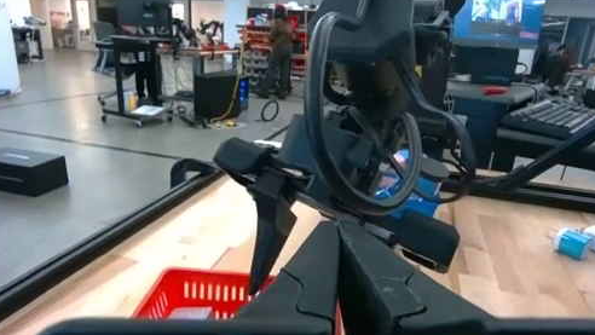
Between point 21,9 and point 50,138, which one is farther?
point 21,9

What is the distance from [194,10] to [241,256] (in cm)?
527.1

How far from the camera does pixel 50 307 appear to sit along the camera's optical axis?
0.368 metres

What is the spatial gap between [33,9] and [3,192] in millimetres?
3991

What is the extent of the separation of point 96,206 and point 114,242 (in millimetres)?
2205

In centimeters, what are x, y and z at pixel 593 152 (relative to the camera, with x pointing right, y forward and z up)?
(64.7, 84.3, 3.2)

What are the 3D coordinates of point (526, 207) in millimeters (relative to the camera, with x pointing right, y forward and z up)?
(391, 660, -68)

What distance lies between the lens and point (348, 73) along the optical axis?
0.835ft

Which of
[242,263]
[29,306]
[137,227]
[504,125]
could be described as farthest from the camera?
[504,125]

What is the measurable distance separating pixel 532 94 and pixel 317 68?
3.722 ft

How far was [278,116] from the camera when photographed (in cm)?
487.4

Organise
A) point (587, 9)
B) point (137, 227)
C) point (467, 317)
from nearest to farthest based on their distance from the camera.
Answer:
point (467, 317) < point (137, 227) < point (587, 9)

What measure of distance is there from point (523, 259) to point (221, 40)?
5.112m

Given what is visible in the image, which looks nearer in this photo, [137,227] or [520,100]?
[137,227]

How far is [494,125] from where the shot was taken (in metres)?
0.962

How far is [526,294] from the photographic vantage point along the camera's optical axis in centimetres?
42.8

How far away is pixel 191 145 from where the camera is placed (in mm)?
3742

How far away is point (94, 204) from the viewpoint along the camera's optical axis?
2442 millimetres

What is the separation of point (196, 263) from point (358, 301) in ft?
1.333

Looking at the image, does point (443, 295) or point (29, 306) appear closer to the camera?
point (443, 295)

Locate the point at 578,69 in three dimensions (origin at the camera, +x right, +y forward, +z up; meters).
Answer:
(3.042, 4.163, 1.060)

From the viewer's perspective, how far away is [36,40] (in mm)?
5374

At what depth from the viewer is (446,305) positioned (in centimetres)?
6.1
